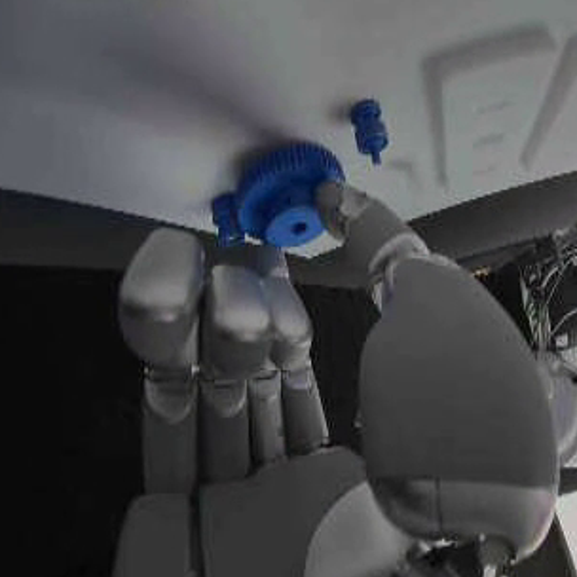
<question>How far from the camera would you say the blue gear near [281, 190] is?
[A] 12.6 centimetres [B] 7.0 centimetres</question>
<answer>[A]</answer>
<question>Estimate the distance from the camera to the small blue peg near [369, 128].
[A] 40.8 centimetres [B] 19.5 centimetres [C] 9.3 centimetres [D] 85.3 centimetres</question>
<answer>[C]</answer>
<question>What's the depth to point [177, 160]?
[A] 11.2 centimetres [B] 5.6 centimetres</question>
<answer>[A]</answer>
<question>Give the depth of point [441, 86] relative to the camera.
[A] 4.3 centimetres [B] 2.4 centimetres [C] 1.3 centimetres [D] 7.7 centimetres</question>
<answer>[D]</answer>
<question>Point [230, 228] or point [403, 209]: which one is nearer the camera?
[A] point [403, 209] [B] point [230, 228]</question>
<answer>[B]</answer>
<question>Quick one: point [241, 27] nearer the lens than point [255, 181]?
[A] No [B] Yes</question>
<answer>[B]</answer>
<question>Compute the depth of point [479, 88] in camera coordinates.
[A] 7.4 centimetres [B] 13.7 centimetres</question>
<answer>[A]</answer>
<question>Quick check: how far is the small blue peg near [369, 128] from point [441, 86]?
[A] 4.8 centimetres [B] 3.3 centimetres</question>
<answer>[B]</answer>
